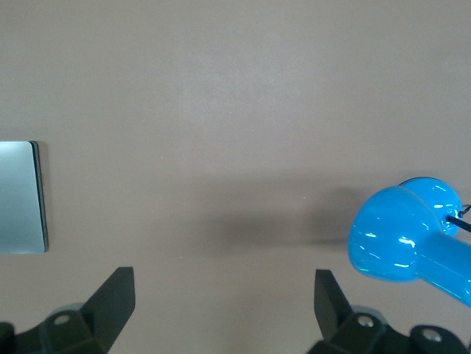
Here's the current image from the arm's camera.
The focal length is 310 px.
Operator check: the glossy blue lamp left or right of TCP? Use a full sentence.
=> The glossy blue lamp lies to the gripper's right.
